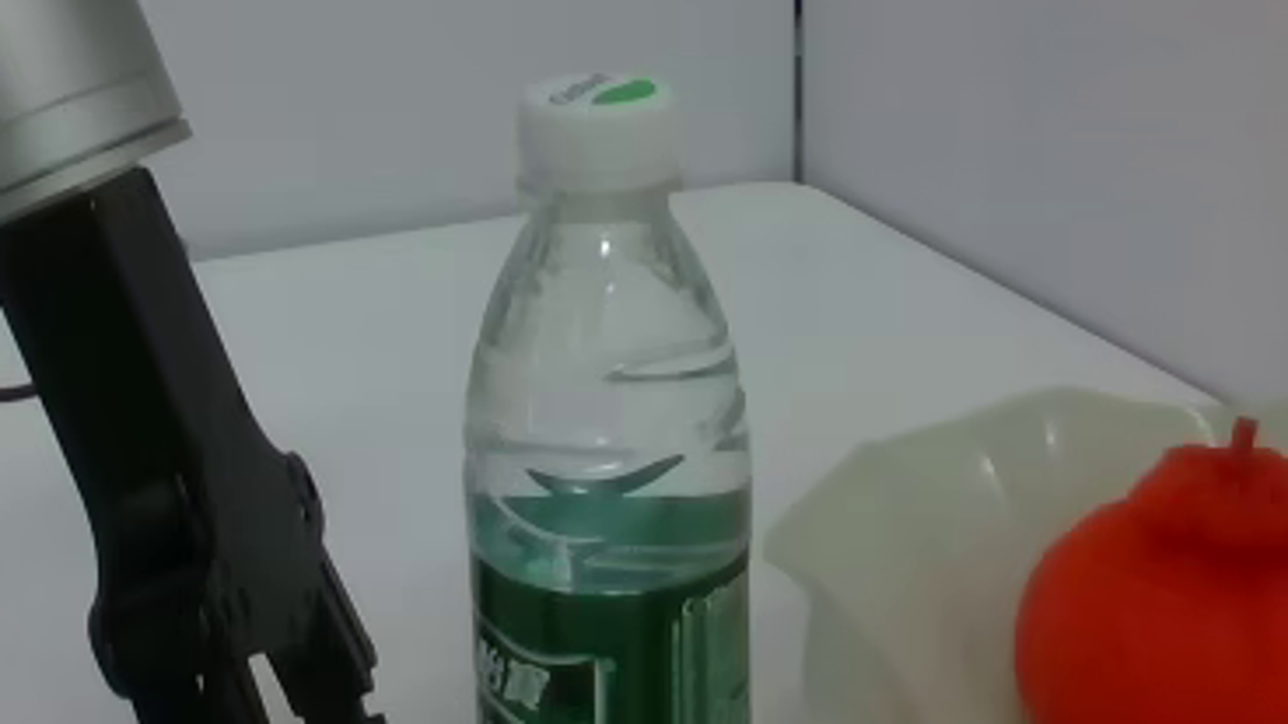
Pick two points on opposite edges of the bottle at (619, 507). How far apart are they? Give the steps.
True size ≈ 5.6 cm
Endpoints: (470, 507), (747, 507)
Size in the image = 747 − 470 = 277 px
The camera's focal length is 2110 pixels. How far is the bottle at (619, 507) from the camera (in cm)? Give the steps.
Depth = focal length × true size / size in the image = 2110 × 5.6 / 277 = 42.7 cm
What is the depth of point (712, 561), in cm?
42.5
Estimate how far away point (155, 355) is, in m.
0.379
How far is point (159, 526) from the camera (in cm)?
38.2
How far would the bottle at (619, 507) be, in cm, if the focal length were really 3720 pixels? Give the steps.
Depth = focal length × true size / size in the image = 3720 × 5.6 / 277 = 75.2 cm
